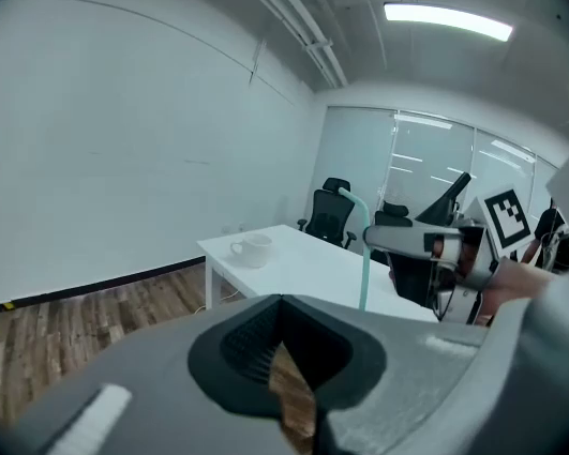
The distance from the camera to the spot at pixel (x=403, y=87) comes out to 1364 millimetres.
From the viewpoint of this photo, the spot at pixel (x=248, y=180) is 1706 millimetres away.
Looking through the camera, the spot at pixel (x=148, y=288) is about 1066 millimetres away.
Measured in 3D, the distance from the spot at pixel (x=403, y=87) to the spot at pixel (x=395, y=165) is 1079 millimetres.
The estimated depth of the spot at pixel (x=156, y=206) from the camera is 1058 millimetres.
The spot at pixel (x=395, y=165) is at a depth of 1690 millimetres.
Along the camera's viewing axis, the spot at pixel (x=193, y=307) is 1069 millimetres out.
